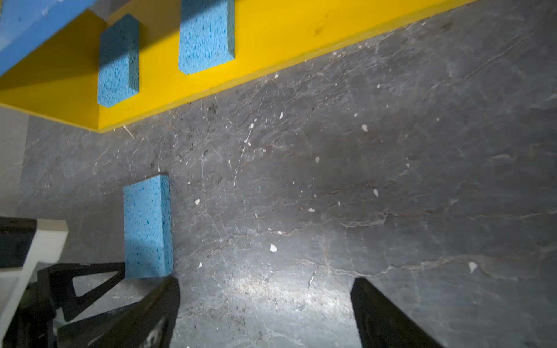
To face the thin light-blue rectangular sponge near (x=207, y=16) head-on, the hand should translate 7.6 cm to the left and 14.2 cm up.
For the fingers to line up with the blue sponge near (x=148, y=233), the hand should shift 15.9 cm to the left.
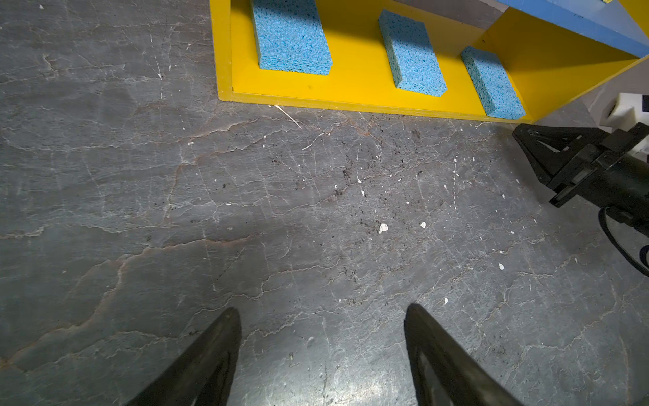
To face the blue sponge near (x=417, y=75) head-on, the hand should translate 12.1 cm to the right and 8.4 cm up.
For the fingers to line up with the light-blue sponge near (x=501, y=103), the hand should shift 27.1 cm to the right.
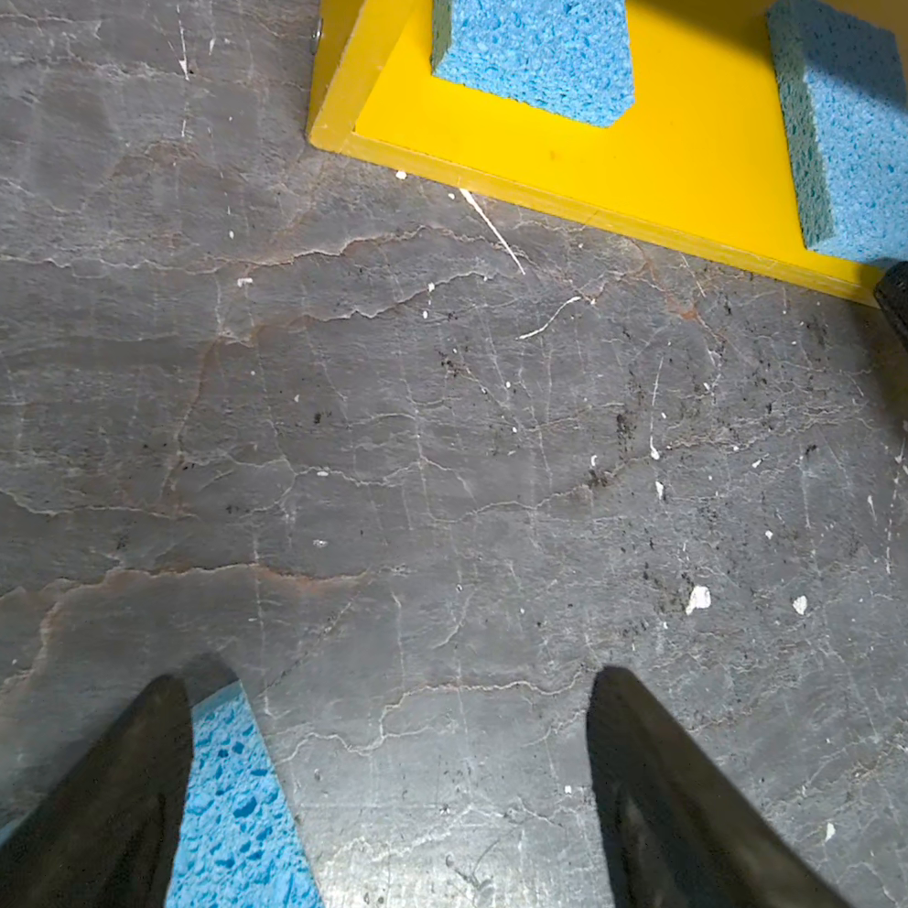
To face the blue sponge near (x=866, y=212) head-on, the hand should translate 20.7 cm to the right and 2.5 cm up.
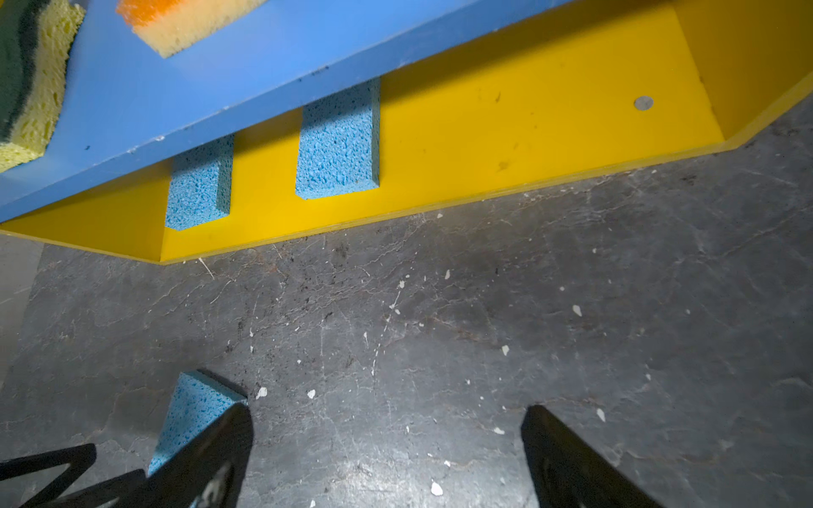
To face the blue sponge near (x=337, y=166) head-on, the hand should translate 4.8 cm to the left and 4.3 cm up.
